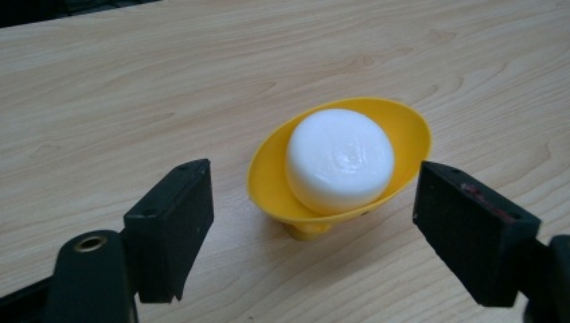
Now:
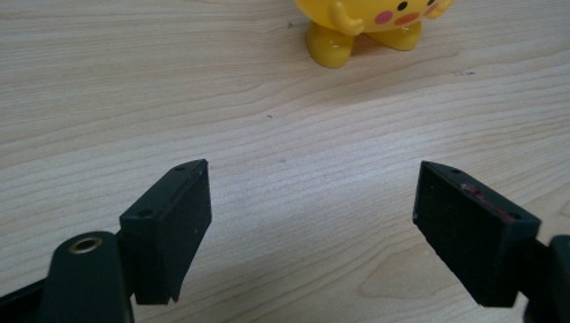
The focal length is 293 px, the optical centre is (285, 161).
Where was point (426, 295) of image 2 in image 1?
out of view
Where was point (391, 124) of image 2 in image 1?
[369, 304]
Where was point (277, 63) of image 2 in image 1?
[254, 245]
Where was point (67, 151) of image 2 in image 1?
out of view
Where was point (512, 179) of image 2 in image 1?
out of view
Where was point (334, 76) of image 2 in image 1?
[310, 251]
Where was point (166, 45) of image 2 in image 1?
hidden
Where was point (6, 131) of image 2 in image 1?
out of view
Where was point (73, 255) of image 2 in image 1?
on the gripper
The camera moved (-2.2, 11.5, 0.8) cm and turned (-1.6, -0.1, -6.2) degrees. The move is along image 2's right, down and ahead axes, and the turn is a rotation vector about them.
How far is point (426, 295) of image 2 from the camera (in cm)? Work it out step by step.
In image 1: out of view, so can't triangulate
Estimated depth ≈ 13.4 cm
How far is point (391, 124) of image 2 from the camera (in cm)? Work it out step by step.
In image 1: (369, 304)
Lens distortion: small
Without the rotation = (369, 304) rotated by (1.6, 0.1, 6.2) degrees = (353, 302)
Shift in y = 302 - 124 = 178 px
Pixels from centre = 302 - 161 = 141 px
Depth = (focal length * move down - pixels from centre * move ahead) / shift = (293 * 11.5 - 141 * 0.8) / 178 = (3369.5 - 112.8) / 178 = 3256.7 / 178 = 18.3 cm
